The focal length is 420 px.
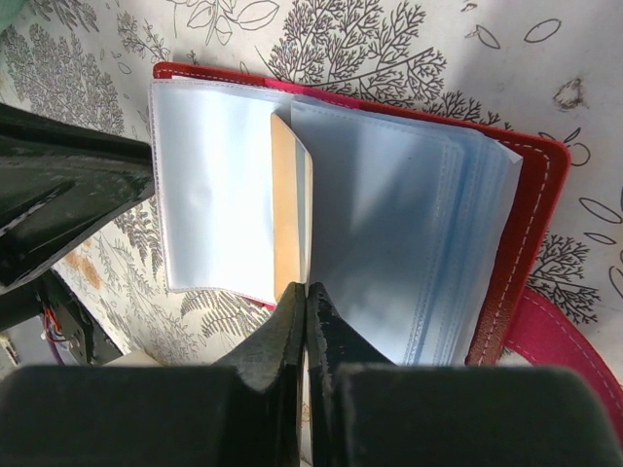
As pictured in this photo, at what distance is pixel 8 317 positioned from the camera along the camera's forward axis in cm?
40.9

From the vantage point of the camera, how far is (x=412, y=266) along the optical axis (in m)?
0.13

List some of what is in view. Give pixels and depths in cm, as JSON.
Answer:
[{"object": "sleeve", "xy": [287, 204], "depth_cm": 14.7}]

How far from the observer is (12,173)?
16.1cm

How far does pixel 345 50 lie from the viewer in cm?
12.9

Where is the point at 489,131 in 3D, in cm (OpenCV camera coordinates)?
(4.6, -2.6, 10.9)

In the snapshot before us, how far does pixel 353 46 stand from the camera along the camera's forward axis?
12.6 centimetres

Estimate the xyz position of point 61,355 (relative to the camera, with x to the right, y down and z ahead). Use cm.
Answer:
(-31.0, 15.2, 51.5)

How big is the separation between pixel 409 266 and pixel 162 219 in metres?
0.11

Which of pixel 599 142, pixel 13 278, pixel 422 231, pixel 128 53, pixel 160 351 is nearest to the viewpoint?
pixel 599 142

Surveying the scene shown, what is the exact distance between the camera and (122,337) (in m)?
0.36

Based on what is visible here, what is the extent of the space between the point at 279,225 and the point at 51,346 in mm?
491

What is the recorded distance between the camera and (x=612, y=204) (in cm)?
9.9

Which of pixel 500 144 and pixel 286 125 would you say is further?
pixel 286 125

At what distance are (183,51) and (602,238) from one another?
164mm

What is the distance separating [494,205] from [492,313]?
1.45 inches

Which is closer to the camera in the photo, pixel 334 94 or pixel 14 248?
pixel 334 94

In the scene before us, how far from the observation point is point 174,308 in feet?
0.89
